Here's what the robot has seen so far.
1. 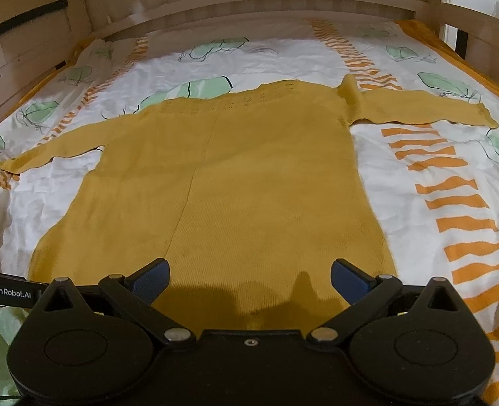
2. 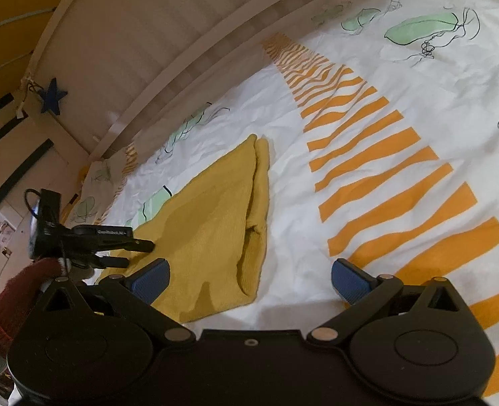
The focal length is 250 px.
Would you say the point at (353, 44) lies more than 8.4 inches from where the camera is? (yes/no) Yes.
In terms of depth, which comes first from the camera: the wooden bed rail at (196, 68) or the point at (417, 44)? I'd say the point at (417, 44).
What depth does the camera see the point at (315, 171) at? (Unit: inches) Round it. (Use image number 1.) Somewhere near 10 inches.
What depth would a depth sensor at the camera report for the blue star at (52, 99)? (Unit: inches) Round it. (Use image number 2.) 39 inches from the camera.
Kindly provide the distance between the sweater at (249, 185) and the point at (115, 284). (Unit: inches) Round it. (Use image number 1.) 7 inches or so.
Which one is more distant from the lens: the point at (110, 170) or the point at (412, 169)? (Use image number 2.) That's the point at (110, 170).
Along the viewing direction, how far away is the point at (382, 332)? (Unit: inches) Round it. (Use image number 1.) 2 inches.
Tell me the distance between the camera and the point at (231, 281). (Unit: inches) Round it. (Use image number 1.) It's 7 inches away.
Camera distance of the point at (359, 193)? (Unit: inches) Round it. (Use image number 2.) 6 inches or so.
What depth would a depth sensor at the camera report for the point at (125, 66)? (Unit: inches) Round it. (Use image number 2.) About 37 inches from the camera.
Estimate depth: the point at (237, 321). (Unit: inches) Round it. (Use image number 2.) Depth: 6 inches.
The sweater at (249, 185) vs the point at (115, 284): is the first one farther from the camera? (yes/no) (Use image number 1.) Yes.
